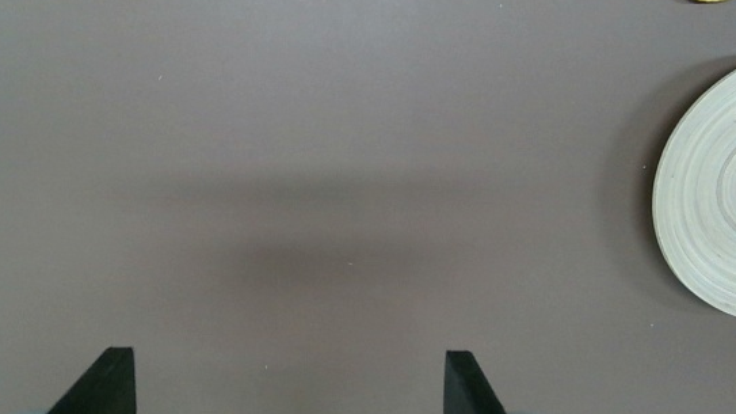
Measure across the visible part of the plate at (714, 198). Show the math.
True span ≈ 23.5 cm
Edge pixels: (703, 92), (703, 300)
Apparent span = 300 − 92 = 208 px
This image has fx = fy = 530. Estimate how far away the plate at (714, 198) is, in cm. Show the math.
Depth = focal length × true span ÷ apparent span = 530 × 23.5 ÷ 208 = 59.9 cm
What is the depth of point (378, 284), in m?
0.60
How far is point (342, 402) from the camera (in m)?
0.63
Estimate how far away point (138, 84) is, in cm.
56.4
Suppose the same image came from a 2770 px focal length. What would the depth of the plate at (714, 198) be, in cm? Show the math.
Depth = focal length × true span ÷ apparent span = 2770 × 23.5 ÷ 208 = 313.0 cm
